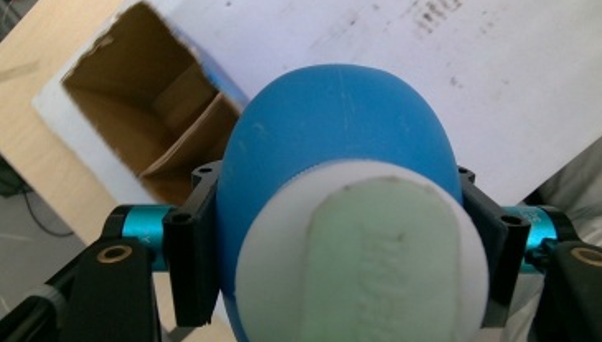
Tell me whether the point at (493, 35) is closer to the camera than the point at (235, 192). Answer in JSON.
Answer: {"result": false}
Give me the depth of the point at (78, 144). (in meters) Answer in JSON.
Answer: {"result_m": 0.460}
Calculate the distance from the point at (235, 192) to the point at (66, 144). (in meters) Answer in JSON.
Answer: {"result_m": 0.475}
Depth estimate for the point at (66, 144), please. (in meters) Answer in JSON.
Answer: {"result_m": 0.462}
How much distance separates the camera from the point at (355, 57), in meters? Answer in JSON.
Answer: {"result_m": 0.427}
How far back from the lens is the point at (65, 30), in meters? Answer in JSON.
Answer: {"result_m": 0.452}
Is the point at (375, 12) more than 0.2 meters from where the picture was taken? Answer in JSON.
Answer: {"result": true}
